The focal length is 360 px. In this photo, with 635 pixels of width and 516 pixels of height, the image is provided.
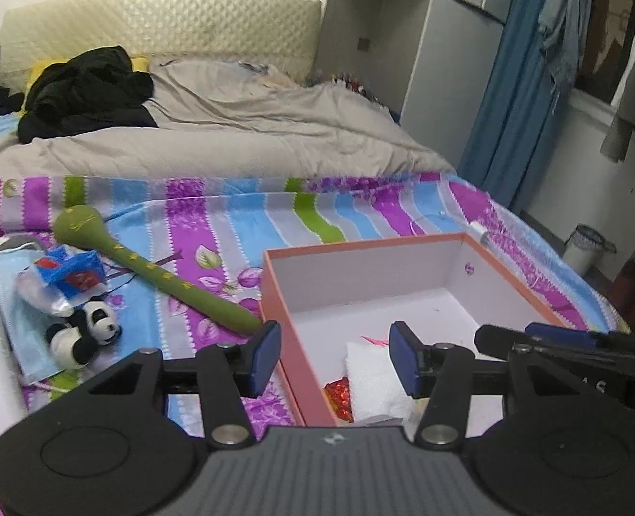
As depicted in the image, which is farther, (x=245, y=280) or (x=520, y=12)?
(x=520, y=12)

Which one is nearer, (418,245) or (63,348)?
(63,348)

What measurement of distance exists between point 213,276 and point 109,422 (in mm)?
517

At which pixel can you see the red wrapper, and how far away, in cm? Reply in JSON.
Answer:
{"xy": [339, 392], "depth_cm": 39.9}

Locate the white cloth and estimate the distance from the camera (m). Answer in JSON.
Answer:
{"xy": [375, 385], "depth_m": 0.393}

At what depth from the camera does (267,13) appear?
1.655 m

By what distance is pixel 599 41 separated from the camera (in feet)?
5.379

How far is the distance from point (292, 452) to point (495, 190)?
8.568 ft

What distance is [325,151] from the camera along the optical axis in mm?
917

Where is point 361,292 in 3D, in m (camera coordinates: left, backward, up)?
(-0.068, -0.551, -0.054)

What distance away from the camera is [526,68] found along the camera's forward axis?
6.131 feet

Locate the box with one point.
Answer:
(285, 328)

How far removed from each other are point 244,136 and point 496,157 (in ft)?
6.896

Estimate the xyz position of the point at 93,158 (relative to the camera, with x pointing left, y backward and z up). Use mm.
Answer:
(492, -642, 211)

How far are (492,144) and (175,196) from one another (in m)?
2.343

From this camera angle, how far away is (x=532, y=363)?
0.265ft

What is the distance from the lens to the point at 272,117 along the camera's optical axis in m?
1.023

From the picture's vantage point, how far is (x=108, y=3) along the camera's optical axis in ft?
4.086

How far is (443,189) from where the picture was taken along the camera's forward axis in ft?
2.898

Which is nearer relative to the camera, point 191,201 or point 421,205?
point 191,201
